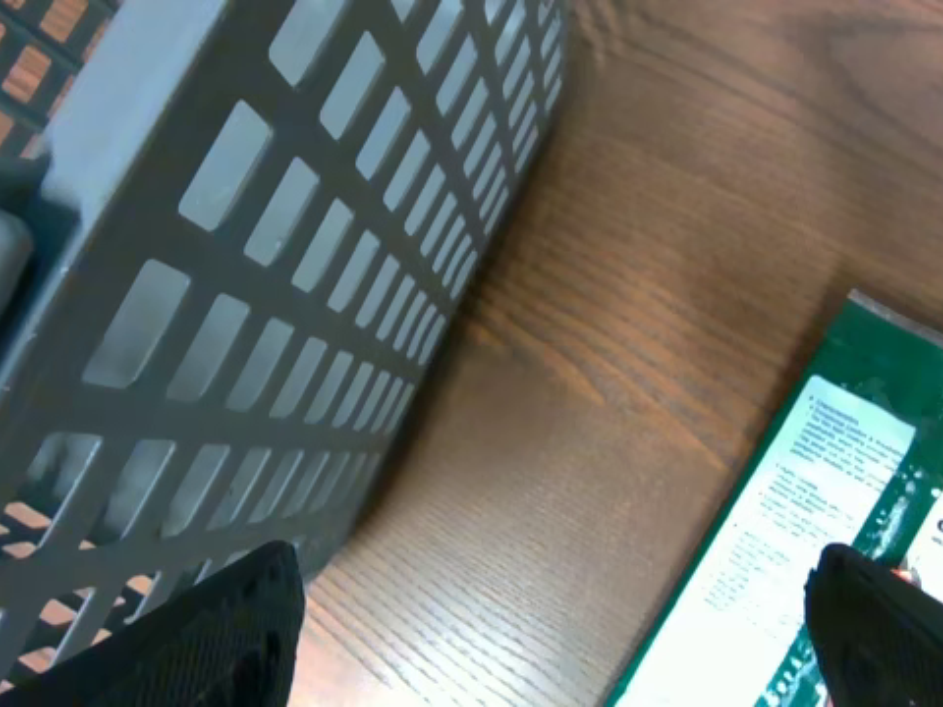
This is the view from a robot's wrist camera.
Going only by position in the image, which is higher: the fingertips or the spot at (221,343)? The spot at (221,343).
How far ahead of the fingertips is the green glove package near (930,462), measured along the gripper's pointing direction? 160 millimetres.
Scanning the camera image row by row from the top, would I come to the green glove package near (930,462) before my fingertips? Yes.
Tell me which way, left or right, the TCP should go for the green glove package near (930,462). Right.
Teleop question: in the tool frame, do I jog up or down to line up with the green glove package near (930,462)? Down.
